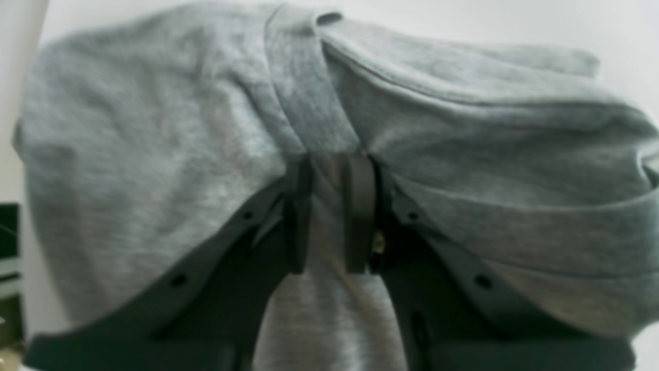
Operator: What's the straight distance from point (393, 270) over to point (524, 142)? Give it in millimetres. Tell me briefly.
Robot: A straight line from point (393, 270) to point (524, 142) would be 76 millimetres long.
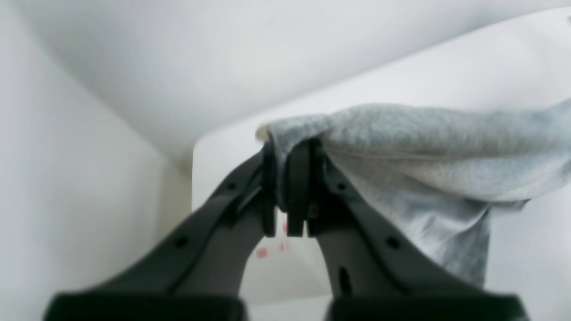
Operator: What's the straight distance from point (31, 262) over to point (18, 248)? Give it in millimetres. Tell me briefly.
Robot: A straight line from point (31, 262) to point (18, 248) would be 38 millimetres long.
